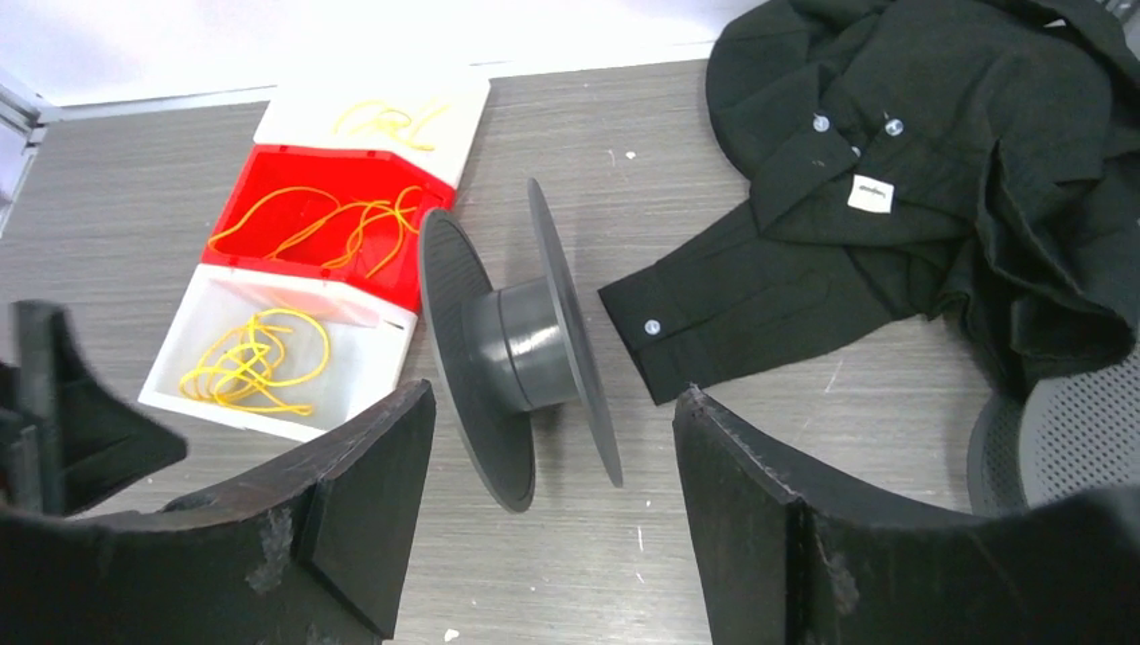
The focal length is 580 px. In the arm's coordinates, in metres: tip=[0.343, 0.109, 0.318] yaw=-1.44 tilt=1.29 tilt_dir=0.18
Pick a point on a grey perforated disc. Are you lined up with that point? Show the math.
Grey perforated disc: pixel (1076, 432)
Spot straight below the gripper: (637, 519)
Error right in the picture ≈ 0.259 m
Error up in the picture ≈ 0.034 m
Picture right, in the arm's axes = (cos(yaw), sin(yaw)) = (cos(-1.44), sin(-1.44)) = (0.130, -0.991)
Picture up, in the arm's axes = (-sin(yaw), cos(yaw)) = (0.991, 0.130)
Move = error right × picture right + error up × picture up = 0.259 × (0.130, -0.991) + 0.034 × (0.991, 0.130) = (0.067, -0.252) m
New position = tip + move = (0.343, 0.109) + (0.067, -0.252) = (0.410, -0.143) m
Length of the move = √(0.067² + (-0.252)²) = 0.261 m
Lined up (within 0.02 m)? 0.261 ≥ 0.02, so no
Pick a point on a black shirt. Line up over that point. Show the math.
Black shirt: pixel (914, 161)
Spot straight below the gripper: (637, 519)
Error right in the picture ≈ 0.231 m
Error up in the picture ≈ 0.250 m
Picture right, in the arm's axes = (cos(yaw), sin(yaw)) = (cos(-1.44), sin(-1.44)) = (0.130, -0.991)
Picture up, in the arm's axes = (-sin(yaw), cos(yaw)) = (0.991, 0.130)
Move = error right × picture right + error up × picture up = 0.231 × (0.130, -0.991) + 0.250 × (0.991, 0.130) = (0.278, -0.196) m
New position = tip + move = (0.343, 0.109) + (0.278, -0.196) = (0.621, -0.087) m
Length of the move = √(0.278² + (-0.196)²) = 0.340 m
Lined up already (within 0.02 m)? 0.340 ≥ 0.02, so no
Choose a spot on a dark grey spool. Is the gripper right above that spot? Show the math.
Dark grey spool: pixel (518, 336)
Spot straight below the gripper: (637, 519)
Error right in the picture ≈ -0.053 m
Error up in the picture ≈ 0.088 m
Picture right, in the arm's axes = (cos(yaw), sin(yaw)) = (cos(-1.44), sin(-1.44)) = (0.130, -0.991)
Picture up, in the arm's axes = (-sin(yaw), cos(yaw)) = (0.991, 0.130)
Move = error right × picture right + error up × picture up = -0.053 × (0.130, -0.991) + 0.088 × (0.991, 0.130) = (0.080, 0.064) m
New position = tip + move = (0.343, 0.109) + (0.080, 0.064) = (0.423, 0.173) m
Length of the move = √(0.080² + 0.064²) = 0.102 m
Lined up (within 0.02 m)? 0.102 ≥ 0.02, so no
